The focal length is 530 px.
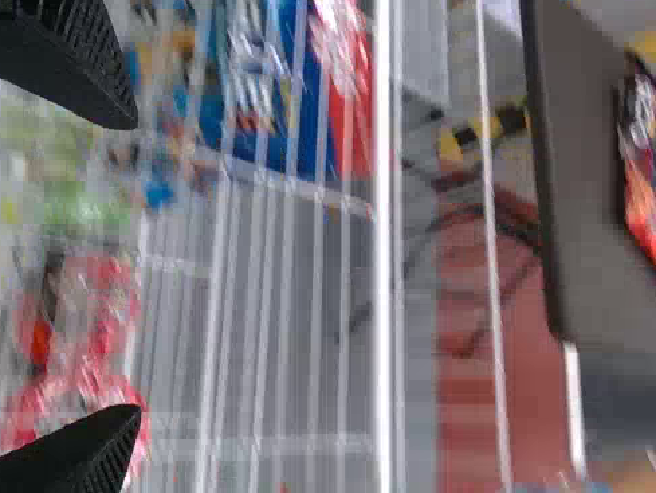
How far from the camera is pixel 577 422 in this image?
219.5cm

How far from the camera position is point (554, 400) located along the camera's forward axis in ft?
7.117

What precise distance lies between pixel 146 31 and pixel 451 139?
60.97 inches

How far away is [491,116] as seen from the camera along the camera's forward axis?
1.829m

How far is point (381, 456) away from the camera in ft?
1.114

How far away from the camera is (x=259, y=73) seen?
0.410 m

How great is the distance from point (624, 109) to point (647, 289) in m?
0.410

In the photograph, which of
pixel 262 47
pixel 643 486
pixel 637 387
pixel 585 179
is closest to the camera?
pixel 643 486

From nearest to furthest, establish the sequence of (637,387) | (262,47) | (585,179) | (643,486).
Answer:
1. (643,486)
2. (262,47)
3. (585,179)
4. (637,387)

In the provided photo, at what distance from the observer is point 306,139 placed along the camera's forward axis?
1.383ft

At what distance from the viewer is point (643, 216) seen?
106.2 cm

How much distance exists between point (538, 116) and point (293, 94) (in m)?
0.735

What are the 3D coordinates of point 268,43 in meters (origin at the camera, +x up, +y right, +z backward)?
(0.154, -0.044, -0.407)

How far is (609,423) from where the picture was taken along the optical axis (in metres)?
2.408

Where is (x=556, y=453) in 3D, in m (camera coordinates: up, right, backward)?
(-0.857, 0.942, -2.108)

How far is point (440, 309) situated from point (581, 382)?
3.213 feet

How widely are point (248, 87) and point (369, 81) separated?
0.317 feet

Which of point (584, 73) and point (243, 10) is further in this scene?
point (584, 73)

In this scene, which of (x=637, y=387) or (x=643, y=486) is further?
(x=637, y=387)

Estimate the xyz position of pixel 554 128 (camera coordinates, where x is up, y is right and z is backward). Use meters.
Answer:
(0.225, 0.432, -0.993)

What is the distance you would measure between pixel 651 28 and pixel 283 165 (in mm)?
1416

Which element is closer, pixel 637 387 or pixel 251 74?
pixel 251 74

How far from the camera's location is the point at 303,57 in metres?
0.411
